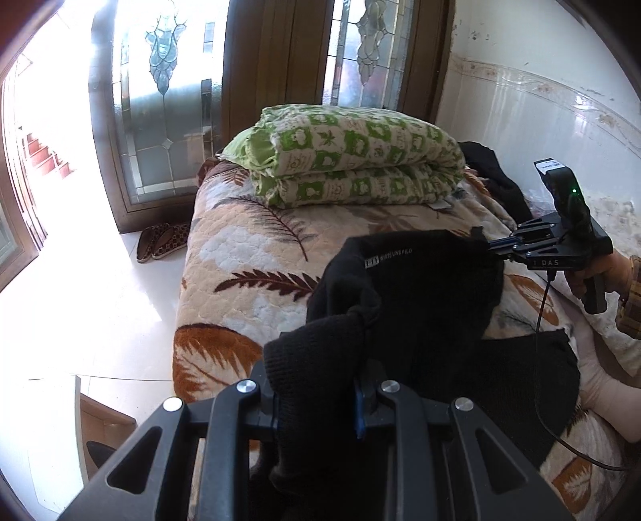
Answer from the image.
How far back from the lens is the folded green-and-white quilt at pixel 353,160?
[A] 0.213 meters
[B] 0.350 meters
[B]
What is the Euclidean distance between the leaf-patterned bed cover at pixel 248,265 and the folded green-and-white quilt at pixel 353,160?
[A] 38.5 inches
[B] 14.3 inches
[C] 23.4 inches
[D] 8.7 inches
[D]
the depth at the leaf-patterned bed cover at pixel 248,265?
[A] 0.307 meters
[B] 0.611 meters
[A]
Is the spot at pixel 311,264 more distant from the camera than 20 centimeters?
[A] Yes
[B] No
[A]
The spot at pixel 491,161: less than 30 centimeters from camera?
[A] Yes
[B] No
[B]
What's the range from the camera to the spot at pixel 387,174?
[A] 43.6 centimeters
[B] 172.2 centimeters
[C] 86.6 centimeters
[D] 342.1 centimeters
[A]
